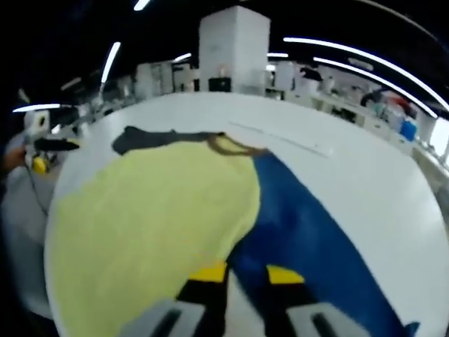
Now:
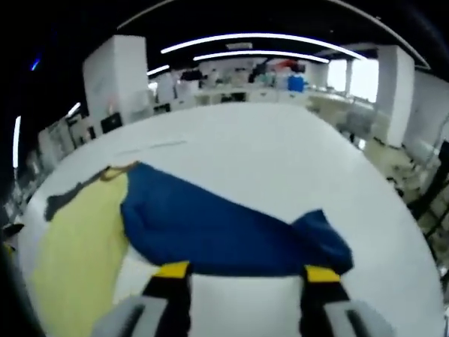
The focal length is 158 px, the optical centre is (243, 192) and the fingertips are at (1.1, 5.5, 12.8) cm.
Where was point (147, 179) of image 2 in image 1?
[280, 181]
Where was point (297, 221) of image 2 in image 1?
[407, 325]
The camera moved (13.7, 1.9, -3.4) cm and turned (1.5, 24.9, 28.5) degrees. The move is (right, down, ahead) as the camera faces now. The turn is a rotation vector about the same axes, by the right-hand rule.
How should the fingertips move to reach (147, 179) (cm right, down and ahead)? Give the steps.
Same point in image 1: (280, 181)
Lens distortion: too large to triangulate
Depth by eye ≈ 24.8 cm
Right of the camera ≈ -17.4 cm
Down from the camera ≈ -2.4 cm
Offset = (right, down, depth) - fingertips = (-17.4, -2.4, 24.8) - (1.1, 5.5, 12.8) = (-18.5, -7.9, 12.0) cm
Is that point where the fingertips would close? no
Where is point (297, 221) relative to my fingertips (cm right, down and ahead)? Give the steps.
Same point in image 1: (407, 325)
Lens distortion: too large to triangulate
Depth by eye ≈ 15.6 cm
Right of the camera ≈ 5.7 cm
Down from the camera ≈ 2.9 cm
Offset = (right, down, depth) - fingertips = (5.7, 2.9, 15.6) - (1.1, 5.5, 12.8) = (4.6, -2.6, 2.8) cm
Is that point where the fingertips would close? no
